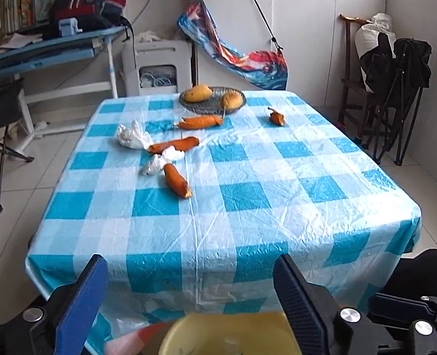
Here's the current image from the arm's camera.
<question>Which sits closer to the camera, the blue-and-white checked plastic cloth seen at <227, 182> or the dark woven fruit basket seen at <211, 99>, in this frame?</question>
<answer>The blue-and-white checked plastic cloth.</answer>
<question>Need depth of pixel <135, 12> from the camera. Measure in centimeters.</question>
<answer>133.9 centimeters.</answer>
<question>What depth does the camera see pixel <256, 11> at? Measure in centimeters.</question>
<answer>124.3 centimeters.</answer>
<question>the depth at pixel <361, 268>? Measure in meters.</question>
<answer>0.335 meters.</answer>
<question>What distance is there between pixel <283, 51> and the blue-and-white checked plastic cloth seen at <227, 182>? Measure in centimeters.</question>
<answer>129.0 centimeters.</answer>
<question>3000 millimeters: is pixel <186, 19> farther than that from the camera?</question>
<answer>No.</answer>
